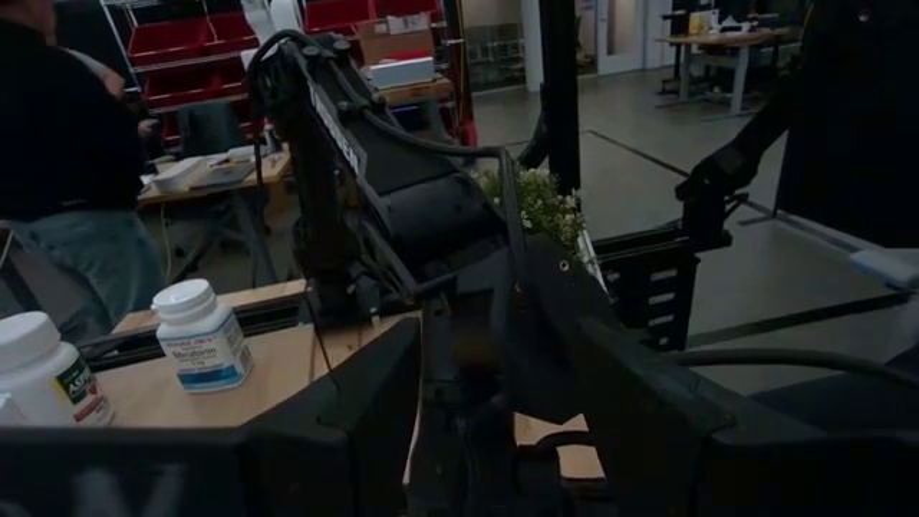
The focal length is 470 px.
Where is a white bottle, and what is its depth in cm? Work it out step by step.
Position in the image: (201, 333)
Edge pixels: (179, 283), (221, 389)
Size in the image = √((221 − 179)² + (389 − 283)²) = 114 px
Actual size ≈ 9.0 cm
Depth = focal length × actual size ÷ size in the image = 470 × 9.0 ÷ 114 = 37.1 cm
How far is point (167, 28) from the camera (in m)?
3.754
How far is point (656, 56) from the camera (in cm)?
605.2
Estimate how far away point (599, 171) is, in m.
3.768
